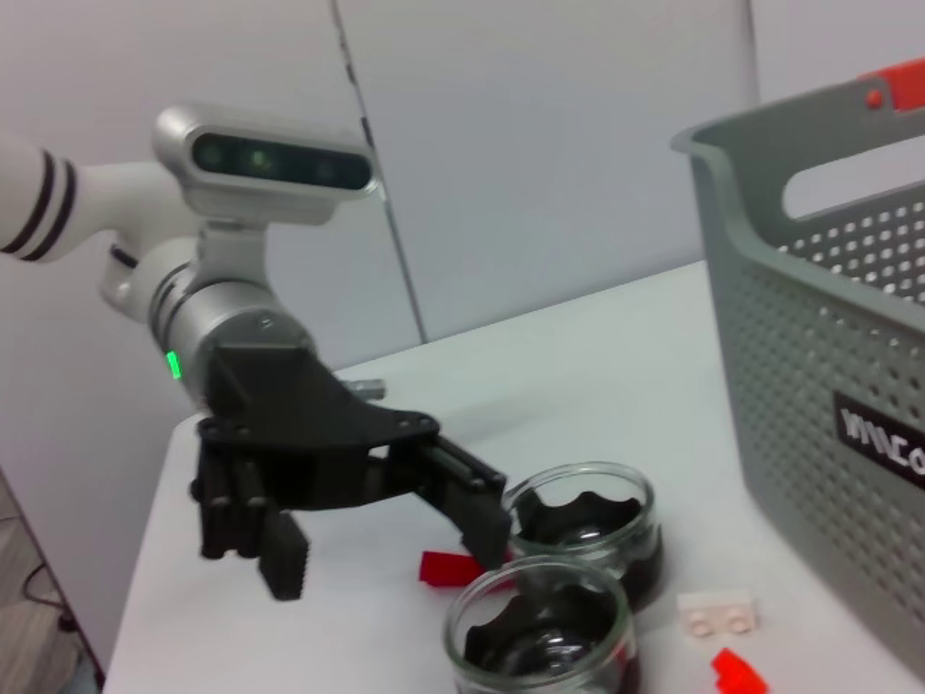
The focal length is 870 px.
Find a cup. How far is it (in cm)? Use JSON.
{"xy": [541, 625], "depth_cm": 38.3}
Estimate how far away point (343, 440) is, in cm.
32.8
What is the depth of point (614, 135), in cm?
79.8
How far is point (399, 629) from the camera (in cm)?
44.3
